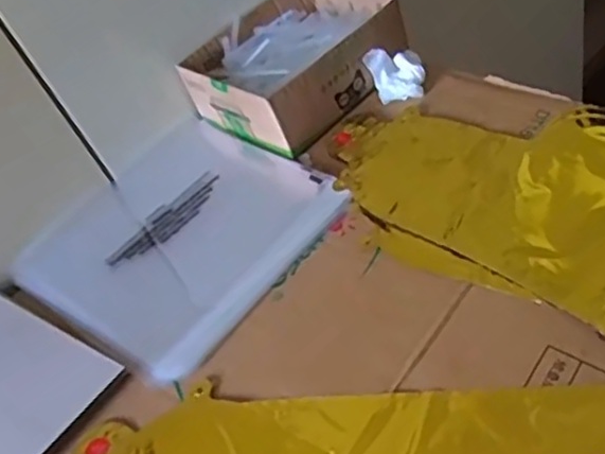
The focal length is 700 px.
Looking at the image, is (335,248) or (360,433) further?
(335,248)

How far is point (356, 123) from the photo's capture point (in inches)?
26.23

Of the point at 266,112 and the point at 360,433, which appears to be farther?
the point at 266,112

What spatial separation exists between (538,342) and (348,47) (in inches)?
13.41

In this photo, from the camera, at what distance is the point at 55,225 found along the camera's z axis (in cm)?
71.2

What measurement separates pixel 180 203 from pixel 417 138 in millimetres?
223

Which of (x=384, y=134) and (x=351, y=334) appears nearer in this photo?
(x=351, y=334)

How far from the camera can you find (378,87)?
68.6 cm

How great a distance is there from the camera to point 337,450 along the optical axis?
46.0 cm

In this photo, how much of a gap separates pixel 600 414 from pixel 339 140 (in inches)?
13.47

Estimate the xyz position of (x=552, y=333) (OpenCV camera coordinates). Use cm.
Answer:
(17.5, 7.6, 46.9)

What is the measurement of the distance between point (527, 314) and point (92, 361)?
0.32 meters

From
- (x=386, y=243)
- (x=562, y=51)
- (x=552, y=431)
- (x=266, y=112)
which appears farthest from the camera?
(x=562, y=51)

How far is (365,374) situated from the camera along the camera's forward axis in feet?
1.63

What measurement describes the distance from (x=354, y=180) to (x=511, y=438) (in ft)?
0.88

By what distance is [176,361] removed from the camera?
0.55 m

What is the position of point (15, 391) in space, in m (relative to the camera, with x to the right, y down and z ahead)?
(-0.194, 0.116, 0.571)

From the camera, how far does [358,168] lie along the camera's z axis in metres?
0.64

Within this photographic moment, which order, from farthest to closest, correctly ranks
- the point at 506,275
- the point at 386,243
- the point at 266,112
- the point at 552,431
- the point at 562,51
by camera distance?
the point at 562,51
the point at 266,112
the point at 386,243
the point at 506,275
the point at 552,431

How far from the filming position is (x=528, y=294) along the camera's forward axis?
0.50m

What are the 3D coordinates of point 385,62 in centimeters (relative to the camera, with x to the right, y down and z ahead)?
(8.2, -16.2, 68.0)

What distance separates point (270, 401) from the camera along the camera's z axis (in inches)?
19.79

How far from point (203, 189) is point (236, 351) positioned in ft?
0.61
